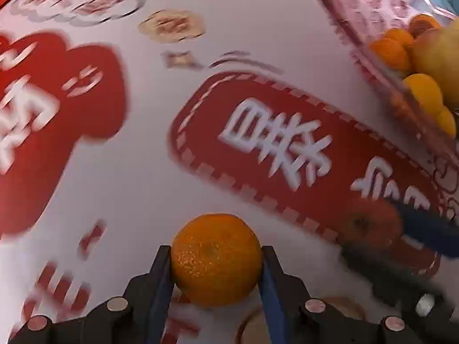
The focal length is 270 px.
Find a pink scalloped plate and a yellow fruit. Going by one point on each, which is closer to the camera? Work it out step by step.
Pink scalloped plate: at (364, 2), depth ≈ 19.3 cm
Yellow fruit: at (217, 254), depth ≈ 9.9 cm
Depths: 9.9 < 19.3
Closer to the camera: yellow fruit
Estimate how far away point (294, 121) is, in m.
0.17
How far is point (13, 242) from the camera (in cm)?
12.6
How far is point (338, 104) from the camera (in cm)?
17.9
